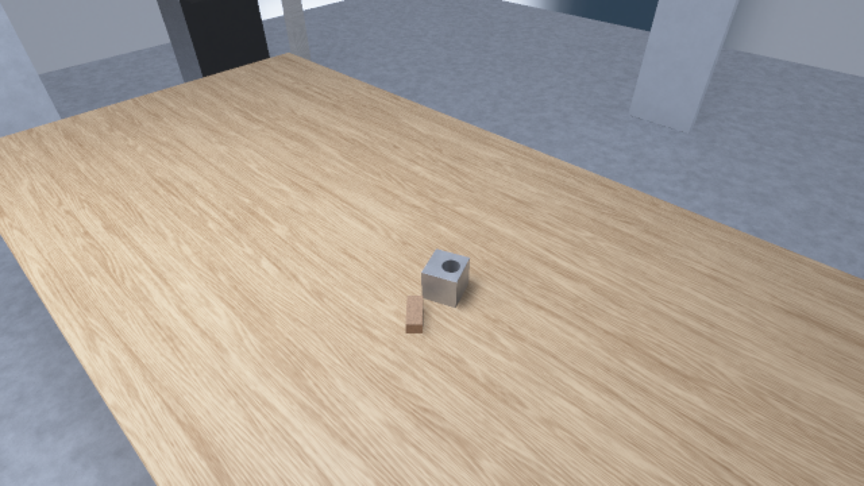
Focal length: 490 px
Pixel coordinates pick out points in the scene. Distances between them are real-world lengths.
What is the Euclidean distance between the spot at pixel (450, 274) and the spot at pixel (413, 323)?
9.6 cm

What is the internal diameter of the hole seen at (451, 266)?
3.0 cm

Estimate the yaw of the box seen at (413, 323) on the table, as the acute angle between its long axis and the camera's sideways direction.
90 degrees

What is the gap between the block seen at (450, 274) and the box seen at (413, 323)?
1.2 cm

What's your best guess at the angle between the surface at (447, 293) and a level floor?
90 degrees

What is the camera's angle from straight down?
50 degrees

